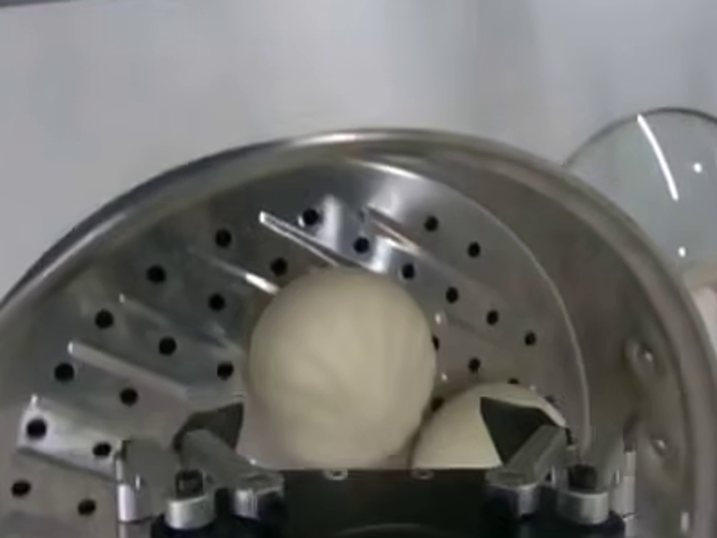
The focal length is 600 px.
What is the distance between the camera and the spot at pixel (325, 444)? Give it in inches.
Its depth is about 9.2 inches.
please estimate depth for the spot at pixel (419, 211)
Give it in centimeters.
Roughly 25.4 centimeters.
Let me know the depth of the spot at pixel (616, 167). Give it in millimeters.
That's 488 millimeters.
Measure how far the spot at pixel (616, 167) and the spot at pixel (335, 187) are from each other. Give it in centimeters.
Close to 33.4 centimeters.
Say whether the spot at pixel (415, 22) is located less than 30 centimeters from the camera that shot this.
no
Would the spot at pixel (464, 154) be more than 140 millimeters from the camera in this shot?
yes
